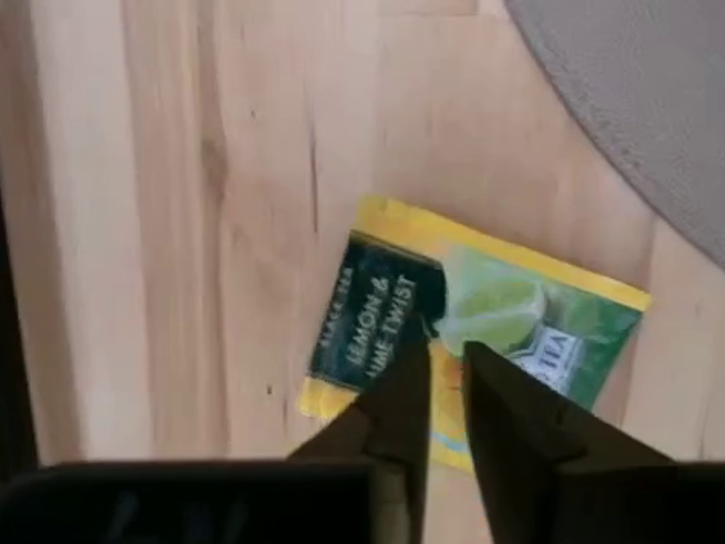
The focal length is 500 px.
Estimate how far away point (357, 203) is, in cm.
12.8
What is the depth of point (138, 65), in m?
0.126
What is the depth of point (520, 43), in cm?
11.5
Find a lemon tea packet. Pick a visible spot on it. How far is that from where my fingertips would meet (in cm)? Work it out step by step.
Where the fingertips would meet: pixel (448, 367), depth ≈ 11.0 cm
Lemon tea packet: pixel (437, 282), depth ≈ 12.9 cm
Ahead = object depth − fingertip depth = 12.9 − 11.0 = 1.9 cm
Right of the fingertips ≈ -0.1 cm
Down from the fingertips ≈ -1.8 cm
Total distance = √(ahead² + right² + down²) = √(1.9² + (-0.1)² + (-1.8)²) = 2.6 cm
